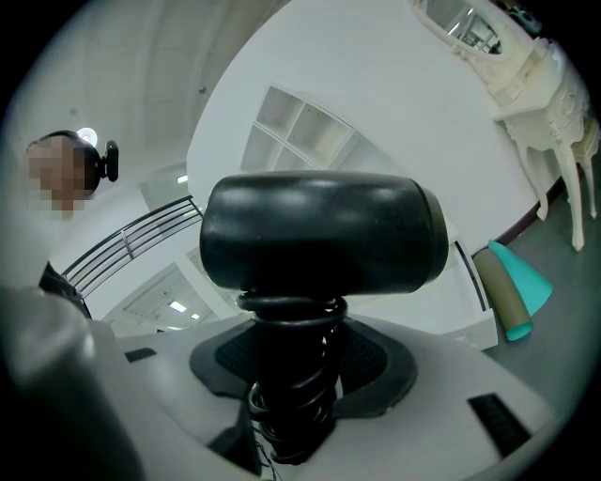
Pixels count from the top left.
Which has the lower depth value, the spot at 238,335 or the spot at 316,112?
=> spot at 238,335
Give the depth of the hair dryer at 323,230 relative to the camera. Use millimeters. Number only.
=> 68
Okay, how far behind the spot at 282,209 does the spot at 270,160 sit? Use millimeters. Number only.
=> 1085
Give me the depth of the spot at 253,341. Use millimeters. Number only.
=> 76
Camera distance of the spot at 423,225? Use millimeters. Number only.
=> 63
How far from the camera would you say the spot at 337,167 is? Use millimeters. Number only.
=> 886
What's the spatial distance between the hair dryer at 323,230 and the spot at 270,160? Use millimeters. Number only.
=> 1330
